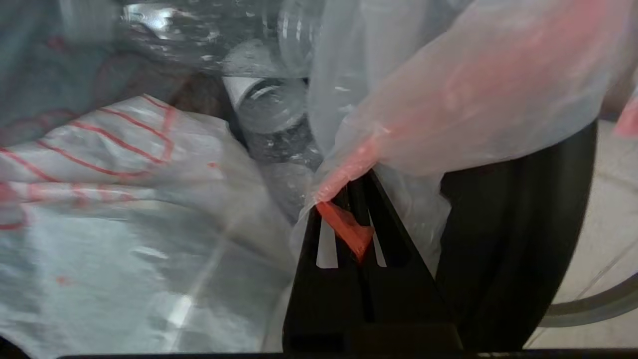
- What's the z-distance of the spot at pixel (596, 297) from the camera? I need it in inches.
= 14.8
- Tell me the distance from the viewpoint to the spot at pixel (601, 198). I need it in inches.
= 12.9
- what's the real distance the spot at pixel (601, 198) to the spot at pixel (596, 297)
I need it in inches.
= 5.3
